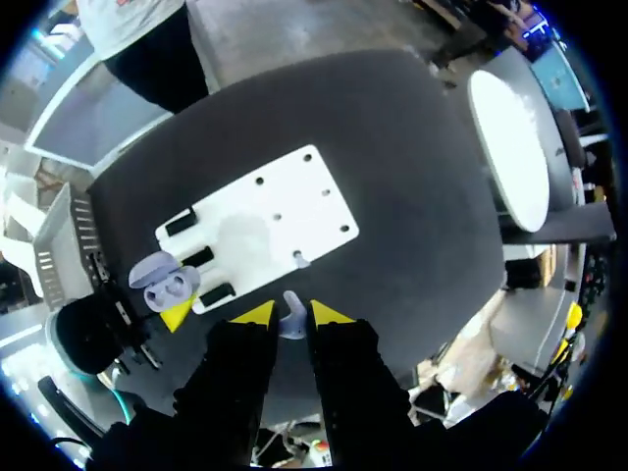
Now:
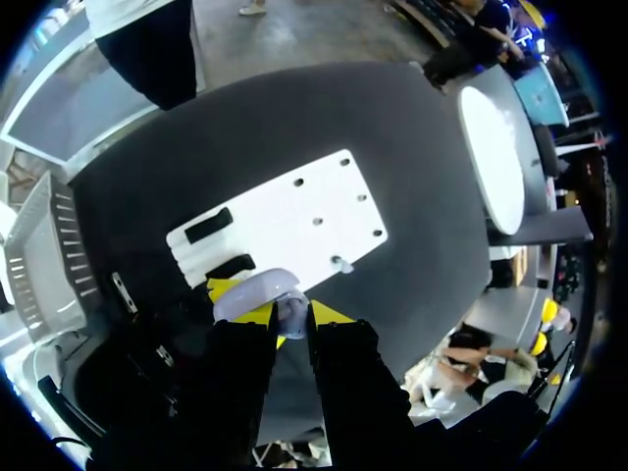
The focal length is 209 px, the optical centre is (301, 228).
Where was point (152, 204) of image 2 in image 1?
[146, 204]
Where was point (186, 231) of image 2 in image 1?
[167, 227]
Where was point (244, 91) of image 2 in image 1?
[218, 101]
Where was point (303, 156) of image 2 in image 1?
[269, 154]
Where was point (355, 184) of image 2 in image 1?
[320, 180]
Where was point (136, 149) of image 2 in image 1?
[135, 160]
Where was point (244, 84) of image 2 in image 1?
[219, 95]
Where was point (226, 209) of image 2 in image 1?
[194, 209]
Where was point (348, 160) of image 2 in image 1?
[311, 155]
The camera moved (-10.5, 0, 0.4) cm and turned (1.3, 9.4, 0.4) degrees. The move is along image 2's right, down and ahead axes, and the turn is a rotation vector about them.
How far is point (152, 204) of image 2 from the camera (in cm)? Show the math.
In image 1: (146, 204)
Lens distortion: too large to triangulate
Estimated depth ~ 23.5 cm
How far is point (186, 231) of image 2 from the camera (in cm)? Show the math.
In image 1: (167, 227)
Lens distortion: too large to triangulate
Estimated depth ~ 22.4 cm
